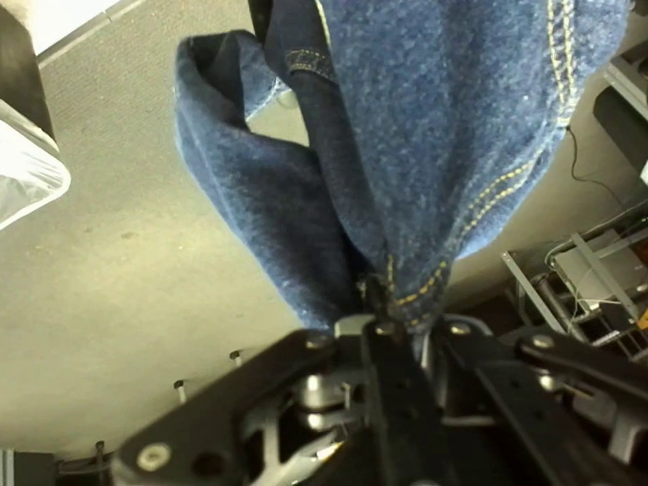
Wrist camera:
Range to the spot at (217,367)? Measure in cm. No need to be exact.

approximately 381 cm

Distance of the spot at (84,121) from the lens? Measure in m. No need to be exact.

approximately 1.64 m

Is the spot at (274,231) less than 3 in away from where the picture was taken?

no

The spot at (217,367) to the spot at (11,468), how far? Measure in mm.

approximately 1699 mm

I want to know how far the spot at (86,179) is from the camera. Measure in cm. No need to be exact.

approximately 185 cm

